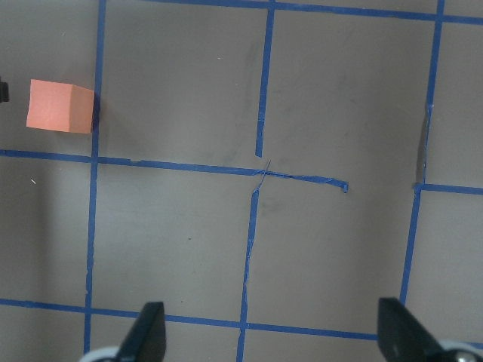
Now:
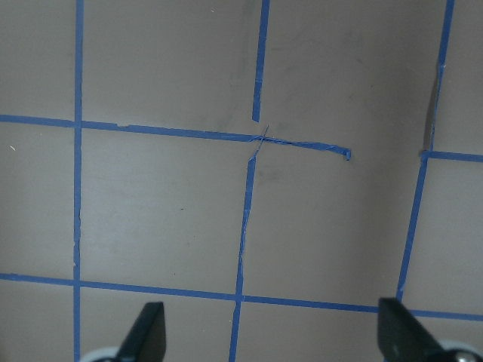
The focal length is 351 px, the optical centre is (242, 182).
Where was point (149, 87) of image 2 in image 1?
[161, 126]
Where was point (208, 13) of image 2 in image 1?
[215, 60]
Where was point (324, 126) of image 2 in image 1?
[323, 161]
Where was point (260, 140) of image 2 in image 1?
[263, 174]
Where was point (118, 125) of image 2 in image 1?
[131, 160]
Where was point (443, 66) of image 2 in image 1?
[431, 106]
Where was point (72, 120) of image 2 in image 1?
[89, 156]
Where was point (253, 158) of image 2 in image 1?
[257, 191]
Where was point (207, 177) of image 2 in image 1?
[213, 209]
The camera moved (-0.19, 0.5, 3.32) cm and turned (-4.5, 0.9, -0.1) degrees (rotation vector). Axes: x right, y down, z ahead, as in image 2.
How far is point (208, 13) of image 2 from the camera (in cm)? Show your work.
Same point in image 1: (215, 60)
Lens distortion: small
With the camera's turn undone = (215, 60) rotated by (4.5, -0.9, 0.1) degrees = (209, 28)
Disparity in y = 28 - 13 = 15 px
Pixels from centre = 28 - 182 = -154 px
Depth = (focal length · move down - pixels from centre · move ahead) / disparity = (351 · 0.5 - (-154) · 3.32) / 15 = (175.5 - (-511.28)) / 15 = 686.78 / 15 = 45.8 cm
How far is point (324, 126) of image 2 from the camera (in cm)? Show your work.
Same point in image 1: (323, 161)
Lens distortion: small
With the camera's turn undone = (323, 161) rotated by (4.5, -0.9, 0.1) degrees = (318, 133)
Disparity in y = 133 - 126 = 7 px, too small to triangulate
Depth ≈ 47.9 cm
